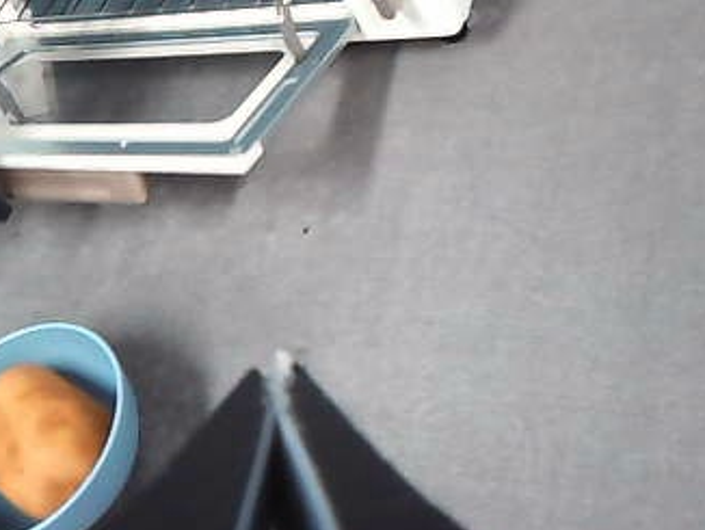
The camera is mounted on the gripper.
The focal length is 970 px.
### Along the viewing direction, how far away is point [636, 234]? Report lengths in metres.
0.498 m from the camera.

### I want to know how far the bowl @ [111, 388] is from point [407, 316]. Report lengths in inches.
Estimated: 6.5 in.

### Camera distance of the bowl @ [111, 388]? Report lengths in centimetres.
52.4 cm, roughly.

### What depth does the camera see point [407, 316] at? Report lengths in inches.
20.3 in from the camera.

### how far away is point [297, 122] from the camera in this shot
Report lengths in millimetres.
It's 617 mm away.

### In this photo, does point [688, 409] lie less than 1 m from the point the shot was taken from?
yes

